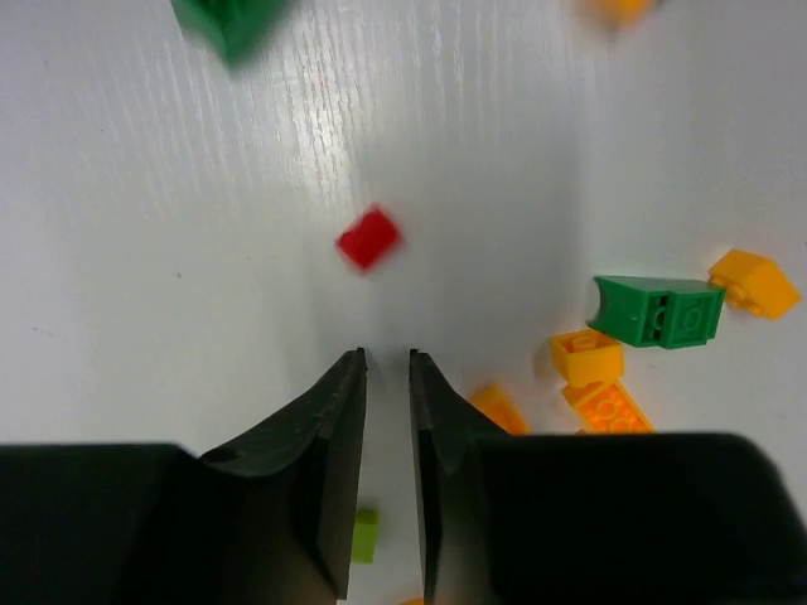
If the dark green lego at pixel (x=233, y=25) tows the smaller green lego at pixel (x=366, y=528) behind it, which way is the pair heading in the image, left or right?
[1] left
[2] right
[1] left
Along the camera's left-right direction, which way would the smaller green lego at pixel (x=366, y=528) have to move to get farther from the dark green lego at pixel (x=233, y=25): right or left?
[1] right
[2] left
[1] right
